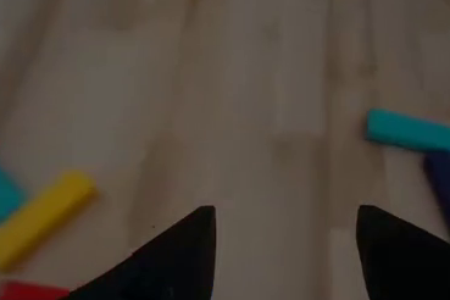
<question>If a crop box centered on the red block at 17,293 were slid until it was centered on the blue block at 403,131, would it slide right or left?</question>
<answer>right</answer>
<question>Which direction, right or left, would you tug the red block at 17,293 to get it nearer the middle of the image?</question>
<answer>right</answer>
